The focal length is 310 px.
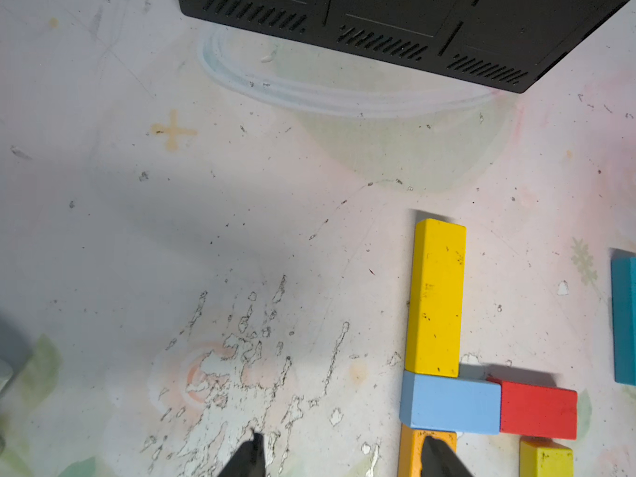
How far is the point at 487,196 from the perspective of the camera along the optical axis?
0.223m

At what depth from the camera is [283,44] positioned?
0.710 ft

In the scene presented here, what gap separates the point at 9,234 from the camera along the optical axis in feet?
0.561

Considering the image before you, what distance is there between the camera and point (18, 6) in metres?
0.194

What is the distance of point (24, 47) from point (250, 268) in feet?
0.534

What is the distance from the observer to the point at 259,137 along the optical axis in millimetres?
202

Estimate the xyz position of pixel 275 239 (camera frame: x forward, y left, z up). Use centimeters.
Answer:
(19.2, 2.4, -0.2)

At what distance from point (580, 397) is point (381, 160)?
21.5cm

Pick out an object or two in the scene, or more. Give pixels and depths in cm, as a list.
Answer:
- yellow block (435, 299): 18.7 cm

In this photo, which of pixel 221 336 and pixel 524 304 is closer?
pixel 221 336

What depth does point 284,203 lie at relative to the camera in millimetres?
197

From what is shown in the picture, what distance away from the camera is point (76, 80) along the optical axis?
191mm

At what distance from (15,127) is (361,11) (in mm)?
197

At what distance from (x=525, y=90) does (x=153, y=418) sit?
325 millimetres

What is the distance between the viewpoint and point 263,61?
21.2 centimetres

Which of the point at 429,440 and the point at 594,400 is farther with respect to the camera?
the point at 594,400

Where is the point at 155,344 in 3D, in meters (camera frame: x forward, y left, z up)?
(0.171, 0.084, -0.053)

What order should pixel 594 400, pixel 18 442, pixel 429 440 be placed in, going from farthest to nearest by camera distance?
pixel 594 400 > pixel 18 442 > pixel 429 440
